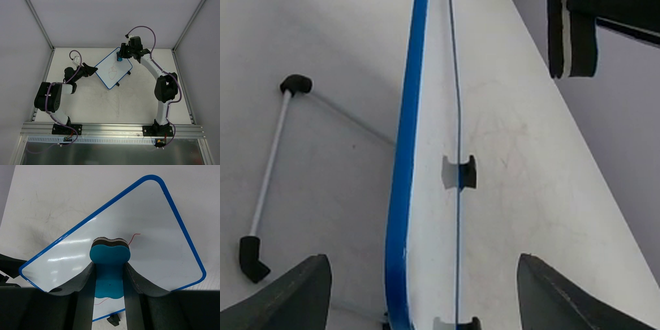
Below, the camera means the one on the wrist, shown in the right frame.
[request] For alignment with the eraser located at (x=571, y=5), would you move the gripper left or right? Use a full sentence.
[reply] To grasp the eraser located at (x=571, y=5), the jaws have to slide right.
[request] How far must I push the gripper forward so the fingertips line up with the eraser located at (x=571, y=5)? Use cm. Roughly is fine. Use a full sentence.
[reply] Depth-wise, along the approach, the eraser located at (x=571, y=5) lies in front of the fingers by 16 centimetres.
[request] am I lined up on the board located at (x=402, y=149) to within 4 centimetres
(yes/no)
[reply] Yes.
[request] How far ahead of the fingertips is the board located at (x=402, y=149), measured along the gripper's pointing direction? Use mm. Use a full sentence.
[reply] The board located at (x=402, y=149) lies ahead of the gripper tips, along the gripper axis, by 30 millimetres.
